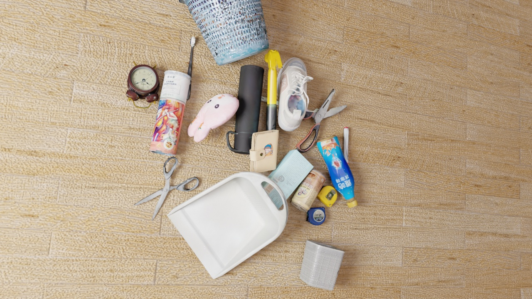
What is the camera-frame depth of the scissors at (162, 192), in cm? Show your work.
Edge pixels: (177, 158), (134, 205)
Physical span parallel to the image plane ≈ 16.5 cm
Span in pixels = √((177 - 134)² + (205 - 158)²) = 64 px
Focal length ≈ 380 px
Depth = focal length × physical span / span in pixels = 380 × 16.5 / 64 = 98.0 cm
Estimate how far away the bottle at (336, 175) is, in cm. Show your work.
Edge pixels: (326, 139), (353, 207)
Physical span parallel to the image plane ≈ 21.8 cm
Span in pixels = √((353 - 326)² + (207 - 139)²) = 73 px
Depth = focal length × physical span / span in pixels = 380 × 21.8 / 73 = 113.5 cm
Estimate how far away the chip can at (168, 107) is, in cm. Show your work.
Edge pixels: (178, 71), (162, 154)
Physical span parallel to the image plane ≈ 22.1 cm
Span in pixels = √((178 - 162)² + (154 - 71)²) = 85 px
Depth = focal length × physical span / span in pixels = 380 × 22.1 / 85 = 98.8 cm
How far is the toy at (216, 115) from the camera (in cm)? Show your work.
Edge pixels: (188, 134), (235, 97)
Physical span parallel to the image plane ≈ 16.2 cm
Span in pixels = √((235 - 188)² + (134 - 97)²) = 60 px
Depth = focal length × physical span / span in pixels = 380 × 16.2 / 60 = 102.6 cm
